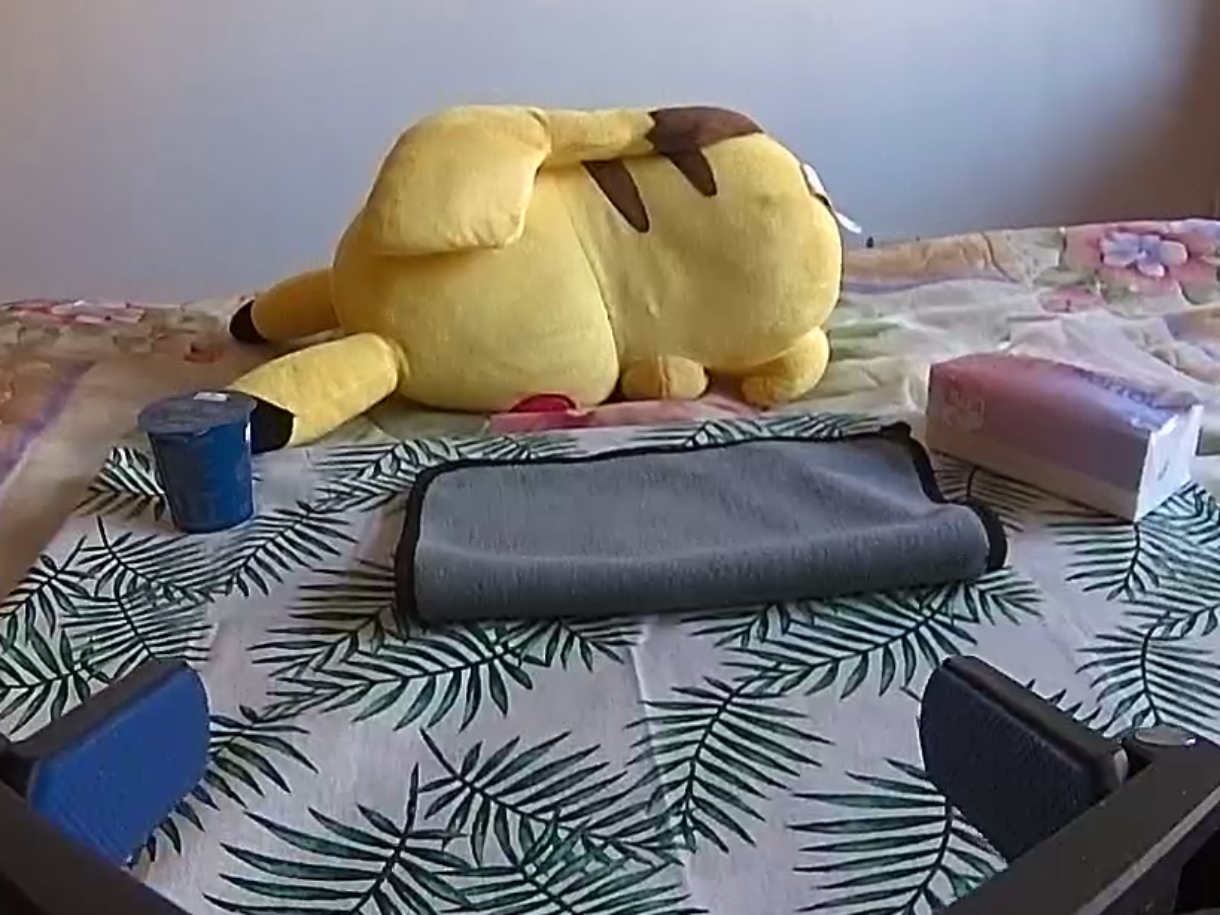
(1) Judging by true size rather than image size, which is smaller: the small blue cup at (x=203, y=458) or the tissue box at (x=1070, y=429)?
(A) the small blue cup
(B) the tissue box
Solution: A
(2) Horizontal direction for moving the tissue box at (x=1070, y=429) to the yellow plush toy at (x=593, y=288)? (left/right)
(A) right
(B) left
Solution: B
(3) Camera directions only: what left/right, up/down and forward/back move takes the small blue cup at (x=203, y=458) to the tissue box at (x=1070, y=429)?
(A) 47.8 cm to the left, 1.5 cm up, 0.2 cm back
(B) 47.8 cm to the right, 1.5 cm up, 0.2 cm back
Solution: B
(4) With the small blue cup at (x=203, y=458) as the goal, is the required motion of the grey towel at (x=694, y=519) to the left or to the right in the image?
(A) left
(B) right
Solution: A
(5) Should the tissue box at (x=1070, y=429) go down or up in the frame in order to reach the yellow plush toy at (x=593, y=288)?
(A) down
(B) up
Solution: B
